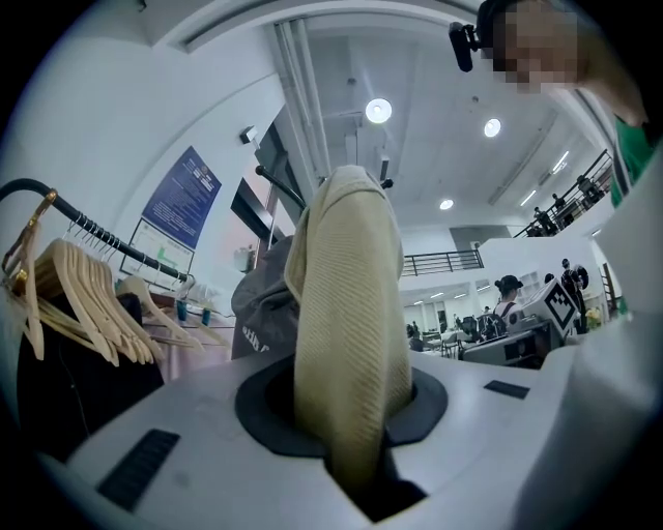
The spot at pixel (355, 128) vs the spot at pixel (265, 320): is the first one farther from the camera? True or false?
True.
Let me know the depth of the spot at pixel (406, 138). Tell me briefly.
About 3.19 meters from the camera.
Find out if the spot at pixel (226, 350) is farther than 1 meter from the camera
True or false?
False.
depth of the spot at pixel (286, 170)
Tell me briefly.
The depth is 3.06 meters.
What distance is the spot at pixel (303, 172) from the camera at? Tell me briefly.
I'd say 3.44 meters.
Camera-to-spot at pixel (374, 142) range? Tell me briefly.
Somewhere near 3.33 meters.
